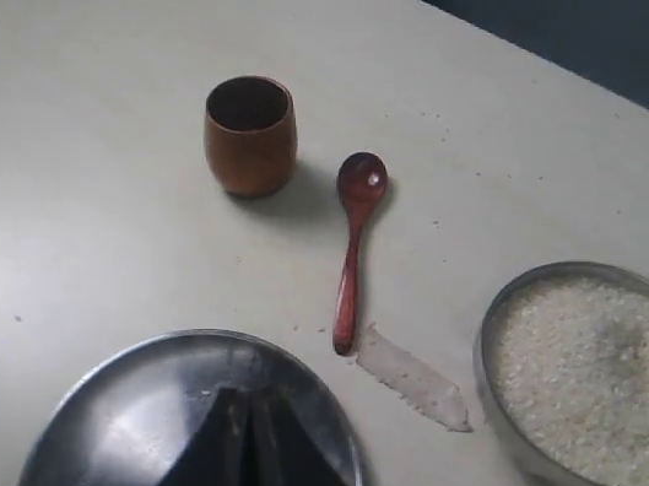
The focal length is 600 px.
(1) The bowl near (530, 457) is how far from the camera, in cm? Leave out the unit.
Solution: 33
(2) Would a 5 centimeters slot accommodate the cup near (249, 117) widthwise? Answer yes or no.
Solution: No.
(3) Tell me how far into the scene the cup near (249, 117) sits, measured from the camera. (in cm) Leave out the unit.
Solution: 50
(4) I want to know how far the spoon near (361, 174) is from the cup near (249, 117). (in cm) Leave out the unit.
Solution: 10
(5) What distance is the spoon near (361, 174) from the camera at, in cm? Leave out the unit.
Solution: 50
